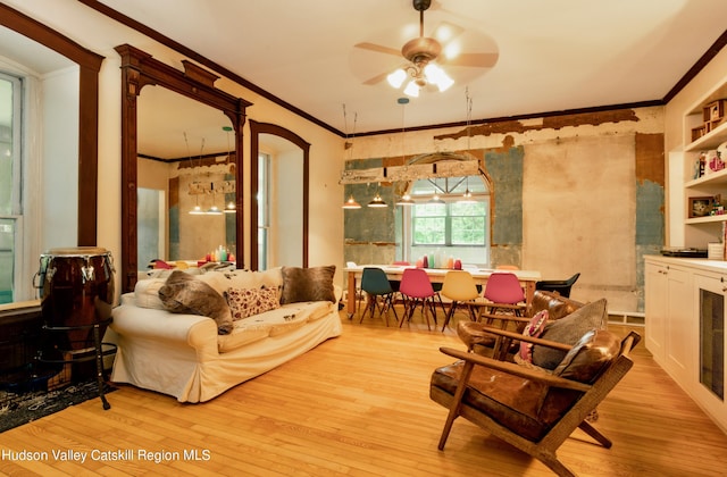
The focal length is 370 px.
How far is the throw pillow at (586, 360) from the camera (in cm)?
181.0
